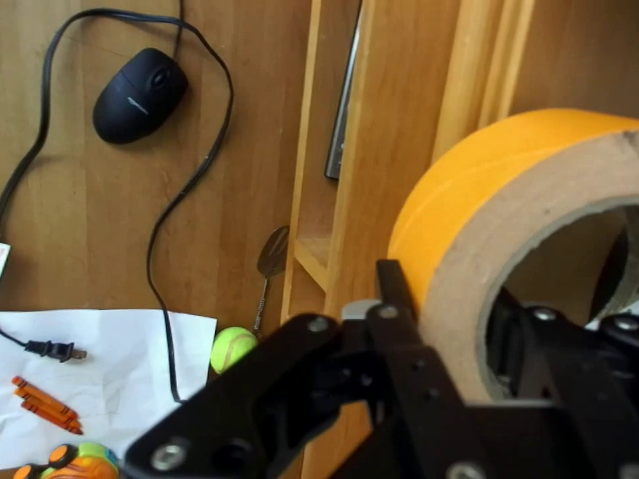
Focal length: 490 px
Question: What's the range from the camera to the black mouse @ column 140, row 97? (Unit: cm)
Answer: Roughly 47.7 cm.

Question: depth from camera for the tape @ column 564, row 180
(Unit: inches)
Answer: Roughly 4.9 in.

